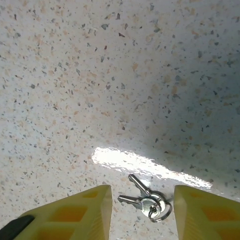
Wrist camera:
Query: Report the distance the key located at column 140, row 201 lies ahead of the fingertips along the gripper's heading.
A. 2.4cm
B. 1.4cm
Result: A
